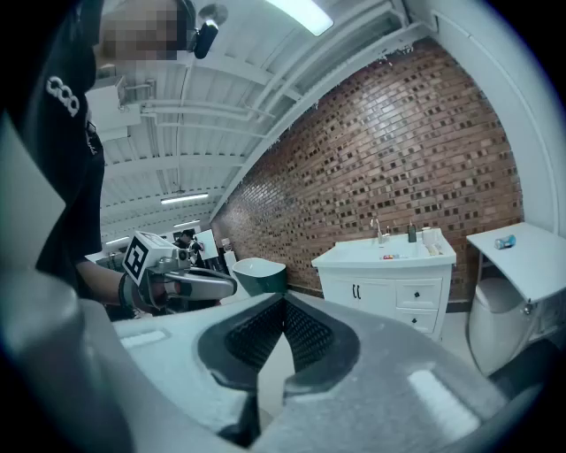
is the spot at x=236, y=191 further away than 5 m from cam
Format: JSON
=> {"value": false}
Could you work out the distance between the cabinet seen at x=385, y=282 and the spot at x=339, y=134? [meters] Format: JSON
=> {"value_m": 1.42}
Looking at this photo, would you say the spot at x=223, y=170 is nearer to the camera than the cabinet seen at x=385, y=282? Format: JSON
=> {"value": false}
